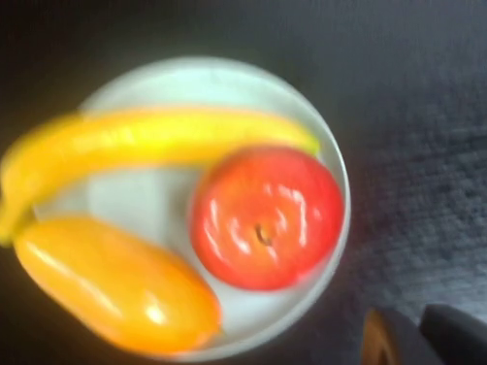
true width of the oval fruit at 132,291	5.7 cm
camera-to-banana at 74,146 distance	33.0 cm
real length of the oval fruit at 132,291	11.7 cm
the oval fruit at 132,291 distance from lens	29.9 cm
